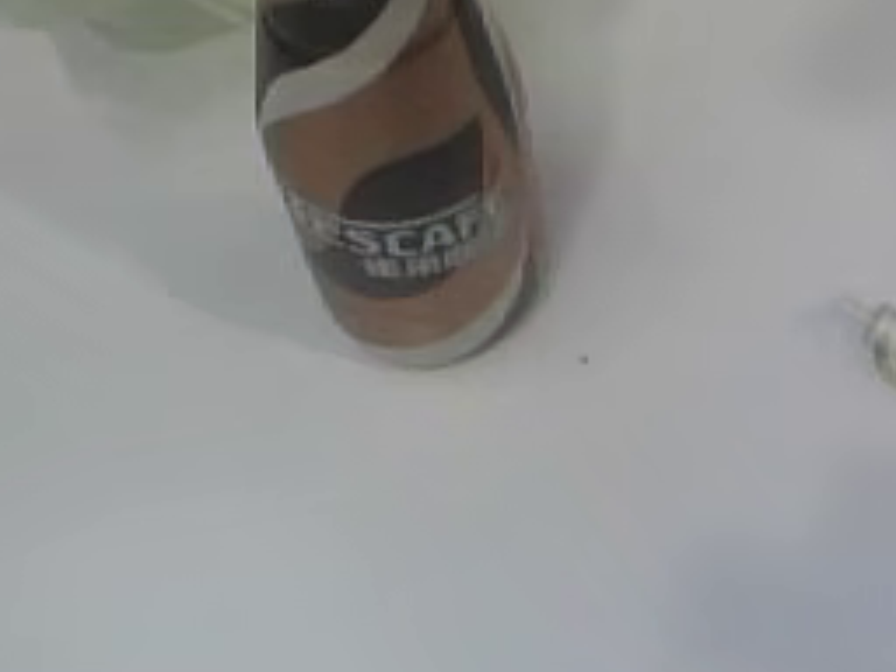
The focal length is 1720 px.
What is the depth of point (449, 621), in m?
0.396
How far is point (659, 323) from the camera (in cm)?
42.3
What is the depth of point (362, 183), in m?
0.351
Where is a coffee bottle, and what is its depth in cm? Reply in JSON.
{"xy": [393, 131], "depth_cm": 34.0}
